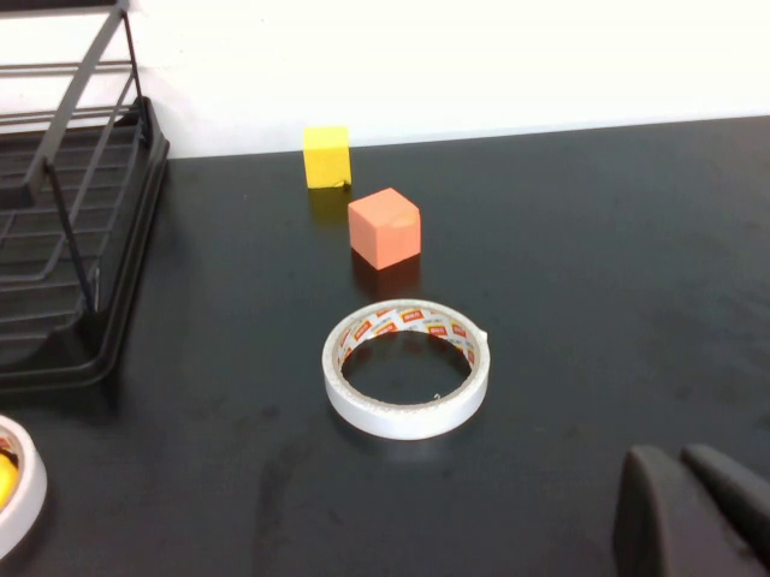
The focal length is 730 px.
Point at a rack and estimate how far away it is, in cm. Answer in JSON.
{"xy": [57, 185], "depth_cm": 37.9}
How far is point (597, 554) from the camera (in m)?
0.325
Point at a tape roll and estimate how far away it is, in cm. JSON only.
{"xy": [383, 420], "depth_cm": 37.2}
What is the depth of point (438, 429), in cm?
37.7
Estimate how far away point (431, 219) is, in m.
0.538
